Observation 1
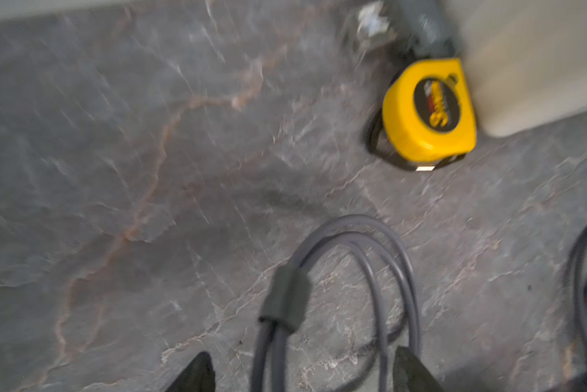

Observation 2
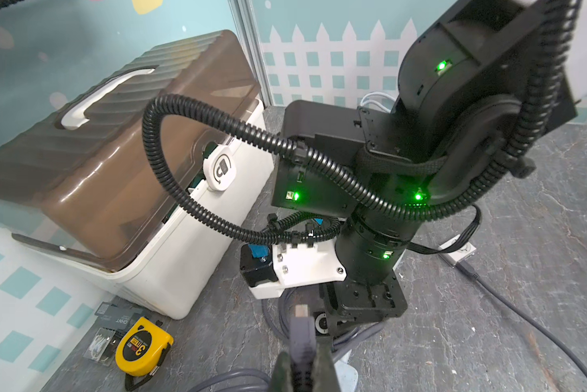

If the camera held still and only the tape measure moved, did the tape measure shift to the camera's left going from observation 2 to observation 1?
no

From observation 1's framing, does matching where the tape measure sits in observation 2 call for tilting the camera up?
yes

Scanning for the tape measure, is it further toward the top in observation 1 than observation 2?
yes

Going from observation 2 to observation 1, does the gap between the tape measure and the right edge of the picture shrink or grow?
shrink

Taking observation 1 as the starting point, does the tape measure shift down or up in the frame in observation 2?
down

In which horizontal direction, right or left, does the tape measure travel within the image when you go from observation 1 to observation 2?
left

